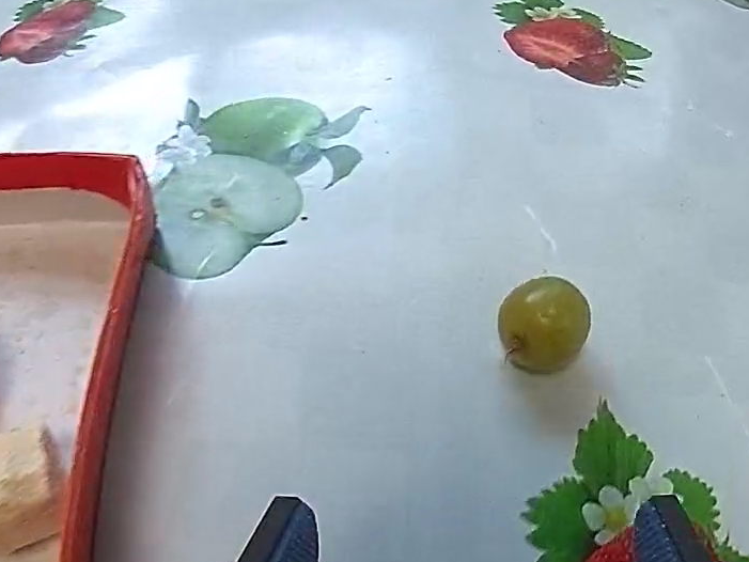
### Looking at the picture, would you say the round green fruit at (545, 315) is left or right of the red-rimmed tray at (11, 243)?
right

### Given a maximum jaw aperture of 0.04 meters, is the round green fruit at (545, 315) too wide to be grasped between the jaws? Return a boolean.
false

